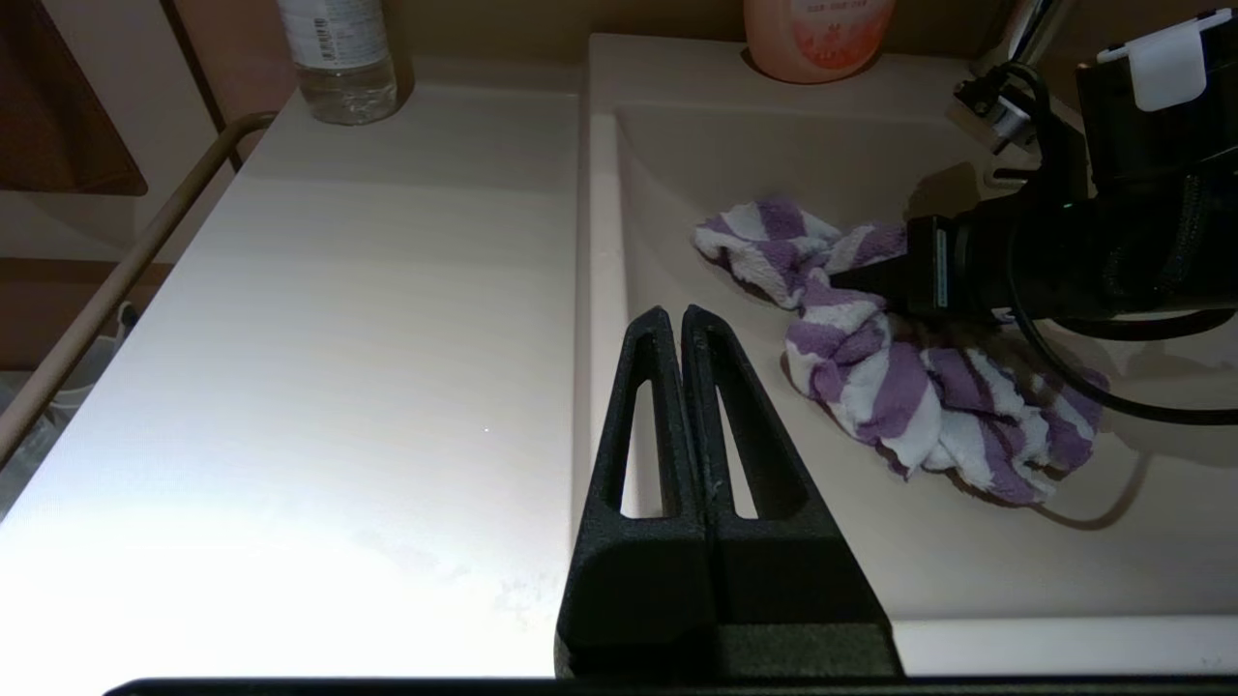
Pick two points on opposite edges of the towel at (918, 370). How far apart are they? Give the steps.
True size ~ 25.0 cm
Opposite edges: (738, 205), (1051, 492)
Size in pixels = sqrt((1051 - 738)**2 + (492 - 205)**2) = 425 px
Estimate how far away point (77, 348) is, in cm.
36.4
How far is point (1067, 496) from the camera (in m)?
0.334
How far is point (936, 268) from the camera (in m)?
0.311
